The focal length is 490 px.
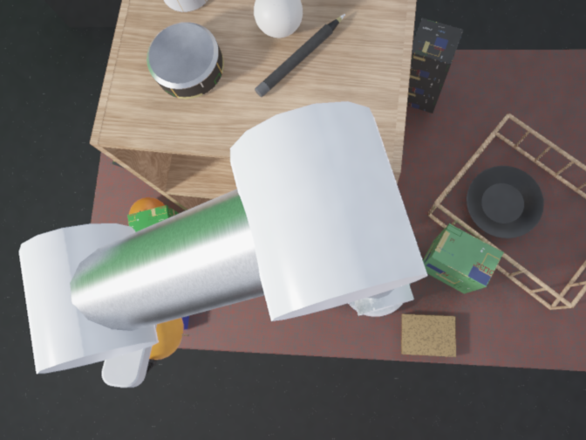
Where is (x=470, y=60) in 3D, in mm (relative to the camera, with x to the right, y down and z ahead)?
(378, -339, 1037)

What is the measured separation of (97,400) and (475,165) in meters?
1.510

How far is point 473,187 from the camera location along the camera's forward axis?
3.157 ft

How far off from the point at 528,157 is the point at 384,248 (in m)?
0.834

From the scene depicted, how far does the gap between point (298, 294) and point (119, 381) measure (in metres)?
0.391

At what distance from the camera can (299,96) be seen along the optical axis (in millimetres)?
581

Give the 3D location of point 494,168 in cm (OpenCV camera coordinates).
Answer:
(40.0, -10.3, 96.3)

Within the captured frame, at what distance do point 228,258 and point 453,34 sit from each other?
70.2 cm

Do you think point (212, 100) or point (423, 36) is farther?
point (423, 36)

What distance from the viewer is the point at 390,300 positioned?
80.8cm

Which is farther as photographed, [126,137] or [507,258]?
[507,258]

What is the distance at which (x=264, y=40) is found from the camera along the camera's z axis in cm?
60.3

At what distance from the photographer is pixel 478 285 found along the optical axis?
2.622ft

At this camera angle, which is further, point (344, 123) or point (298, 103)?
point (298, 103)

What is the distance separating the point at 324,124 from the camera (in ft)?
0.919

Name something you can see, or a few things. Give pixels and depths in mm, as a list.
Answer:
- box (461, 260): 793 mm
- plate (505, 202): 961 mm

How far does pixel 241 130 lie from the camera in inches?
22.87

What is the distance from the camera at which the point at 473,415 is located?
1.605 metres
